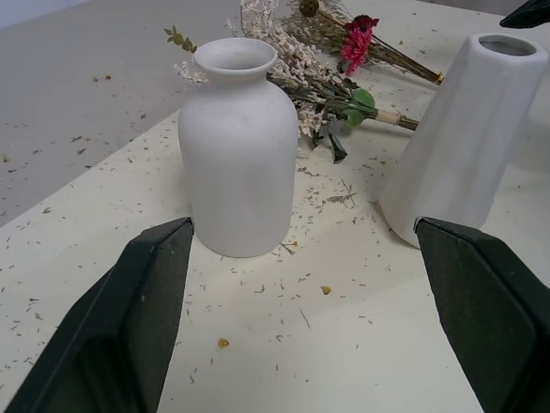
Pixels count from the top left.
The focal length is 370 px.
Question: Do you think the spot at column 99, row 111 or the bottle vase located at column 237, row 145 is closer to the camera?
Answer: the bottle vase located at column 237, row 145

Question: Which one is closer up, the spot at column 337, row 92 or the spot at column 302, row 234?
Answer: the spot at column 302, row 234

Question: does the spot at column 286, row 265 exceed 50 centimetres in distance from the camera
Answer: no

